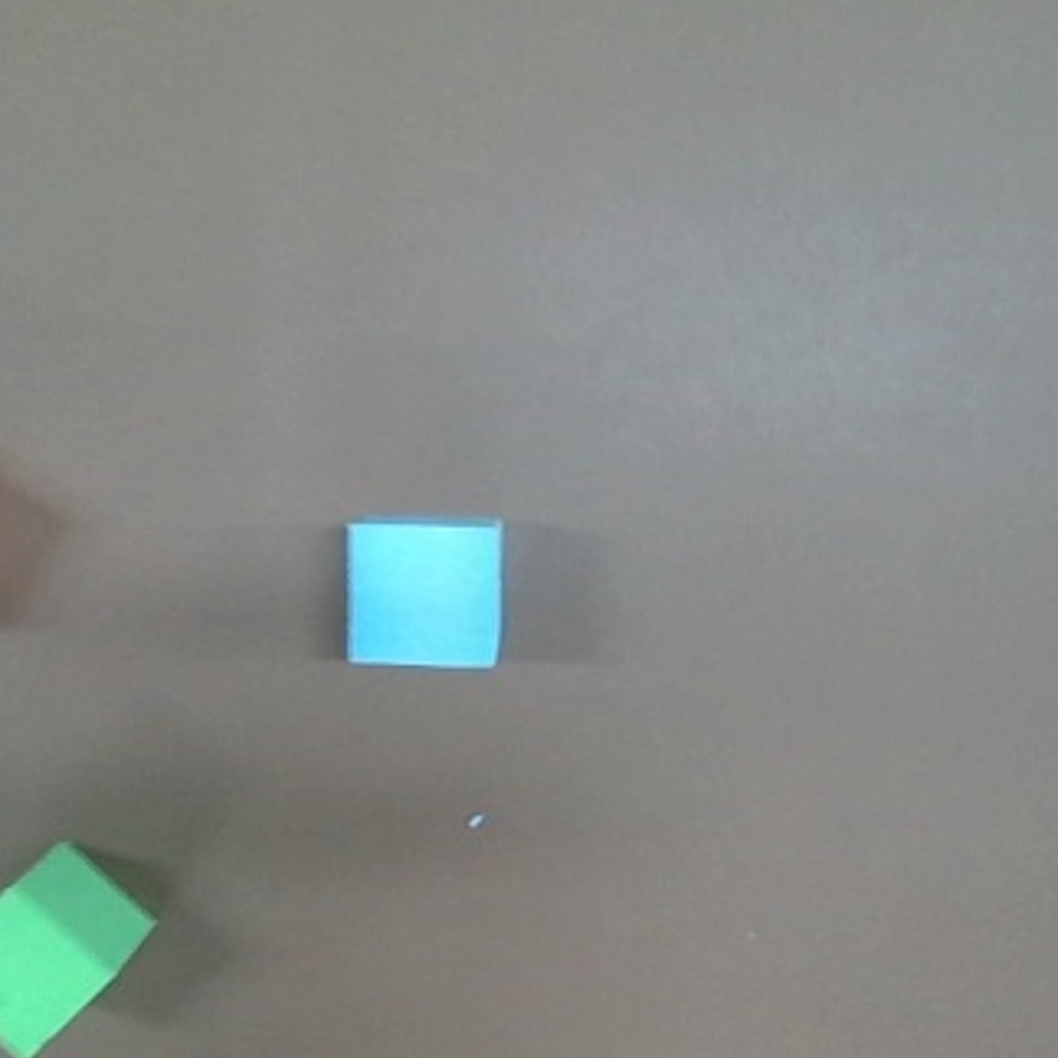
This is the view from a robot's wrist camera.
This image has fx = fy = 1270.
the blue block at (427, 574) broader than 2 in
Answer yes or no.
yes
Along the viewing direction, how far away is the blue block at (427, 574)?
Approximately 20.7 in.
